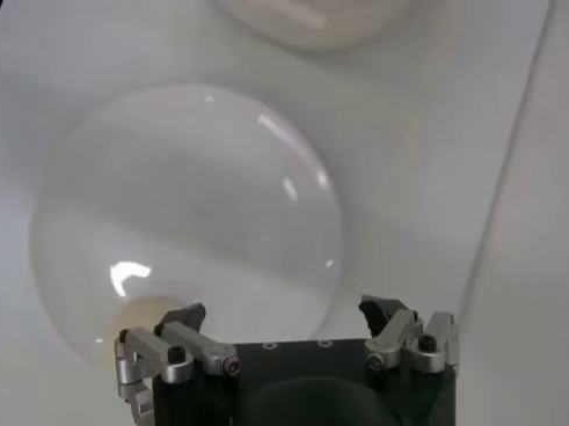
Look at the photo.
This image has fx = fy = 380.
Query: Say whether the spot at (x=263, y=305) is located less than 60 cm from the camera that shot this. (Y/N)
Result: Y
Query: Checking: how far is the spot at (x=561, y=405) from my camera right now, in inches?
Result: Around 19.7 in
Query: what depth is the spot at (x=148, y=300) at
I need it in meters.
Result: Around 0.380 m
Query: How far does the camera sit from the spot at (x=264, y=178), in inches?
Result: Around 16.3 in
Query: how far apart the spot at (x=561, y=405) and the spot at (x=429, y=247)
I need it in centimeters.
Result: Around 27.7 cm
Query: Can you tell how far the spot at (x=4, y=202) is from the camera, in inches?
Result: Around 14.1 in
